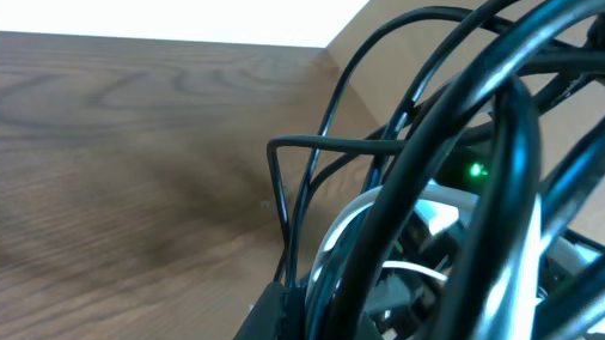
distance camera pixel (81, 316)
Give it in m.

Approx. 0.338m.

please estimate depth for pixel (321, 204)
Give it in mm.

Approx. 658mm.

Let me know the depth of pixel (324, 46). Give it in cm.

Approx. 103.3cm.

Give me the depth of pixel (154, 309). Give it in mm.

Approx. 383mm.

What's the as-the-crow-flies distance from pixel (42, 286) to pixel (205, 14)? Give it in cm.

Approx. 46.2cm.

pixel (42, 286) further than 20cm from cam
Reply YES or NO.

YES.

